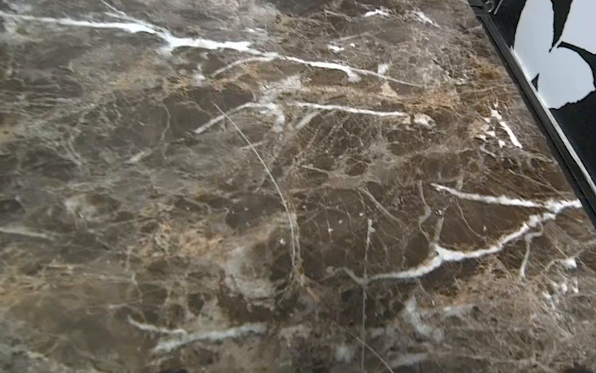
Operator: Please tell me the depth of point x=595, y=256 as seen from the camera. Answer in cm. Digits only.
Robot: 22.2
Operator: Please tell me the depth of point x=349, y=332 as seen from the camera. Answer in cm. Digits only.
Robot: 19.3
Operator: Please tell me the depth of point x=237, y=50 as seen from the camera. Answer in cm. Digits only.
Robot: 29.0
Operator: Please tell me the depth of point x=264, y=131 as seen from the camera. Answer in cm. Digits only.
Robot: 25.3
